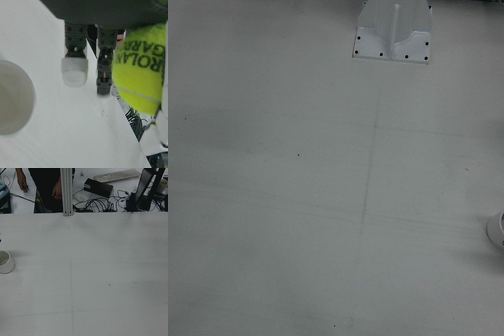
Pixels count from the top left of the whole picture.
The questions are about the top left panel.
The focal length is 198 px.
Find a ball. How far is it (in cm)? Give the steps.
Position in the image: (140, 79)
Opposite edges: (134, 109), (141, 28)
Size in pixels = √((141 - 134)² + (109 - 28)²) = 81 px
Physical size ≈ 4.5 cm
Depth = focal length × physical size / size in pixels = 198 × 4.5 / 81 = 11.0 cm
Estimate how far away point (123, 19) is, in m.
0.100
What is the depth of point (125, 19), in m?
0.100
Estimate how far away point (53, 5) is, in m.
0.091
